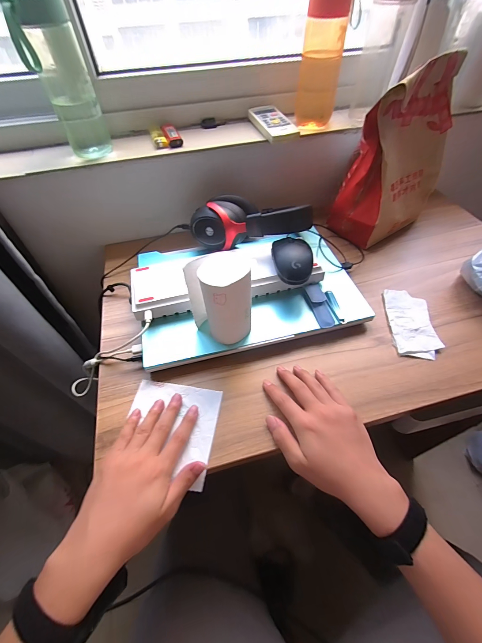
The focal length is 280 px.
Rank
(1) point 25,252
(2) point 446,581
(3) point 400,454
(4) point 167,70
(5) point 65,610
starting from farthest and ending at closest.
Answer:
1. (3) point 400,454
2. (1) point 25,252
3. (4) point 167,70
4. (2) point 446,581
5. (5) point 65,610

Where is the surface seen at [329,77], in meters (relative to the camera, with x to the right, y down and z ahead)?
(0.154, -0.429, 0.499)

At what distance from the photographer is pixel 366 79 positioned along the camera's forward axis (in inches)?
20.88

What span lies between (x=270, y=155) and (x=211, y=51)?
22.5cm

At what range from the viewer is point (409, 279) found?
1.703ft

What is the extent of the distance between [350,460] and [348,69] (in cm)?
68.2

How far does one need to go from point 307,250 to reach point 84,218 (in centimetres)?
45.0

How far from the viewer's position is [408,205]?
56.2 centimetres

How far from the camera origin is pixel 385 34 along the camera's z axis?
1.537 feet

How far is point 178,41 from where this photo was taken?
1.715ft

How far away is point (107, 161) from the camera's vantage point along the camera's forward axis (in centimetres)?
49.7

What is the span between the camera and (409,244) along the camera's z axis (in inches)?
23.08

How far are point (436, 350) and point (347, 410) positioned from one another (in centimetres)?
19.0

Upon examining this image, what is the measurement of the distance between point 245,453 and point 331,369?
168mm

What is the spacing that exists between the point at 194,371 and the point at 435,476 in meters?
1.06

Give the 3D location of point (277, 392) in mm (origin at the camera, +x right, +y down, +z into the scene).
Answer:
(48, 93, 372)

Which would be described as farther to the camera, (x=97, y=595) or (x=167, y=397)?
(x=167, y=397)

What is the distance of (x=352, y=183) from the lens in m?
0.54

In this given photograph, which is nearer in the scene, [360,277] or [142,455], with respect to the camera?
[142,455]

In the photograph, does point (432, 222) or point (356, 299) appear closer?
point (356, 299)

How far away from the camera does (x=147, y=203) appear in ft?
1.90

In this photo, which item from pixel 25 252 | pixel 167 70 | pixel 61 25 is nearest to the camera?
pixel 61 25

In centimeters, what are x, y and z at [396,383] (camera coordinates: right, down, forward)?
(21.7, 8.6, 39.7)
